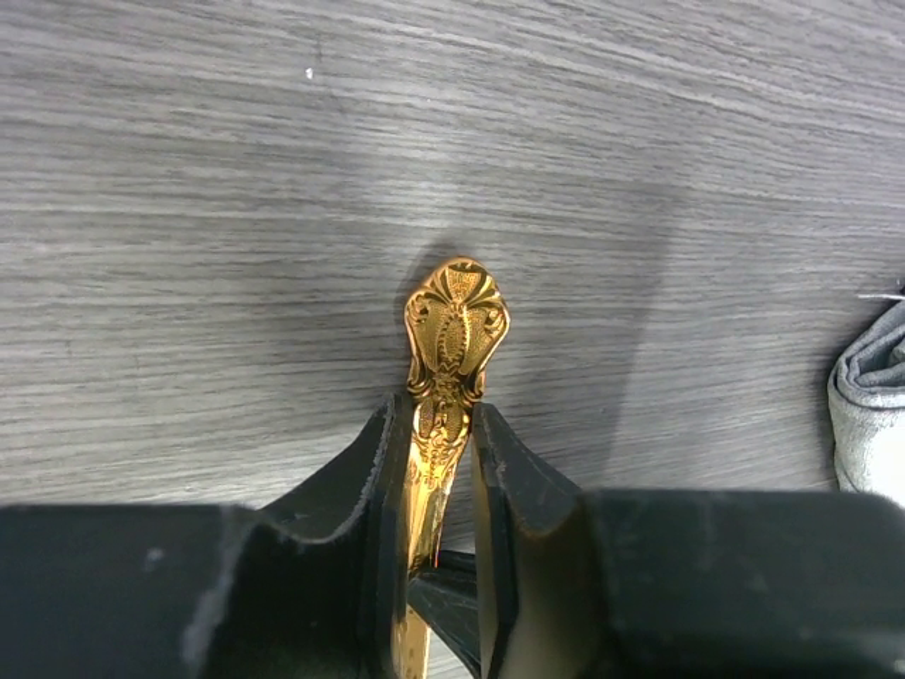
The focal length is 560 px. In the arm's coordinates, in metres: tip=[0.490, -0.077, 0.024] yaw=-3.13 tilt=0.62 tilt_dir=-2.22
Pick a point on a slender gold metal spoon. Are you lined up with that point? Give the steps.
Slender gold metal spoon: at (457, 314)
Where the gripper would land, going straight down: (441, 410)
Gap right in the image ≈ 0.004 m
Gap up in the image ≈ 0.026 m
Image right, in the arm's axes = (cos(yaw), sin(yaw)) = (cos(-3.13), sin(-3.13)) = (-1.000, -0.012)
Image up, in the arm's axes = (-sin(yaw), cos(yaw)) = (0.012, -1.000)
Move = gap right × image right + gap up × image up = 0.004 × (-1.000, -0.012) + 0.026 × (0.012, -1.000) = (-0.004, -0.026) m
New position = tip + move = (0.490, -0.077) + (-0.004, -0.026) = (0.486, -0.103) m
Distance to move = √((-0.004)² + (-0.026)²) = 0.026 m
Lined up (within 0.02 m)? 0.026 ≥ 0.02, so no
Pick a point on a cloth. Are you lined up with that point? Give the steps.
Cloth: at (868, 374)
Where the gripper would land, going straight down: (441, 410)
Gap right in the image ≈ 0.183 m
Gap up in the image ≈ -0.021 m (measured in the arm's xy plane; from this camera angle, the point appears above the landing spot)
Image right, in the arm's axes = (cos(yaw), sin(yaw)) = (cos(-3.13), sin(-3.13)) = (-1.000, -0.012)
Image up, in the arm's axes = (-sin(yaw), cos(yaw)) = (0.012, -1.000)
Move = gap right × image right + gap up × image up = 0.183 × (-1.000, -0.012) + (-0.021) × (0.012, -1.000) = (-0.183, 0.019) m
New position = tip + move = (0.490, -0.077) + (-0.183, 0.019) = (0.307, -0.058) m
Distance to move = √((-0.183)² + 0.019²) = 0.184 m
Lined up (within 0.02 m)? 0.184 ≥ 0.02, so no
